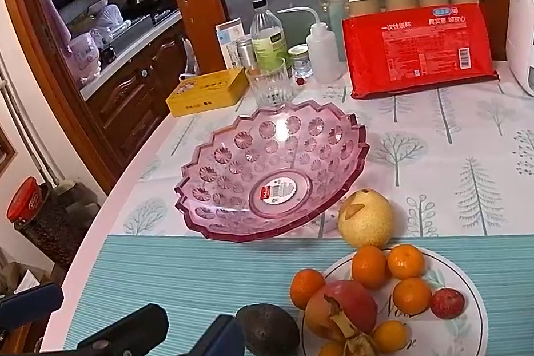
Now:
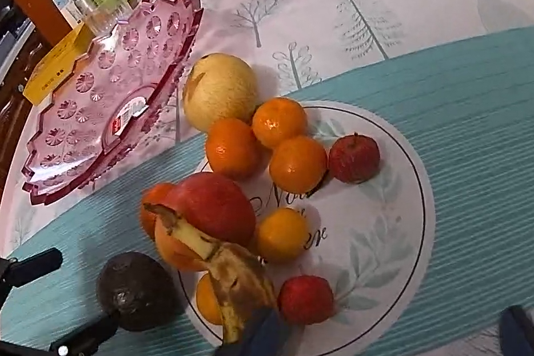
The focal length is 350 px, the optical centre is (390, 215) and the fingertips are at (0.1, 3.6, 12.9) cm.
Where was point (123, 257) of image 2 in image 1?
[267, 307]
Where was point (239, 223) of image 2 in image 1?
[368, 321]
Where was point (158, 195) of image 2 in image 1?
[314, 281]
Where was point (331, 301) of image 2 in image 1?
out of view
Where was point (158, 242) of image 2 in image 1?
[307, 312]
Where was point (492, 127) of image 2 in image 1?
out of view
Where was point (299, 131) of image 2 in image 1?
[418, 274]
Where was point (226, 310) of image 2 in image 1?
out of view
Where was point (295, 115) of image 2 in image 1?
[419, 262]
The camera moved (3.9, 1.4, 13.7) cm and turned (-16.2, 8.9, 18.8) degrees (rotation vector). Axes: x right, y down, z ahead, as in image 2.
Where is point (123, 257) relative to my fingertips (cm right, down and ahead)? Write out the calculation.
In image 1: (267, 307)
Lens distortion: too large to triangulate
Depth by eye ~ 19.0 cm
Right of the camera ~ -18.6 cm
Down from the camera ~ 2.9 cm
From the fingertips = (right, down, depth) - fingertips = (-18.6, 2.9, 19.0) - (0.1, 3.6, 12.9) = (-18.7, -0.7, 6.1) cm
Between the fingers? no
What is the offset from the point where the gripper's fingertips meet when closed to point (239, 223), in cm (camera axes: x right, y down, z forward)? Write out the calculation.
In image 1: (368, 321)
Lens distortion: too large to triangulate
Depth by eye ~ 19.5 cm
Right of the camera ~ -9.0 cm
Down from the camera ~ 0.5 cm
From the fingertips = (right, down, depth) - fingertips = (-9.0, 0.5, 19.5) - (0.1, 3.6, 12.9) = (-9.1, -3.1, 6.6) cm
Between the fingers? no
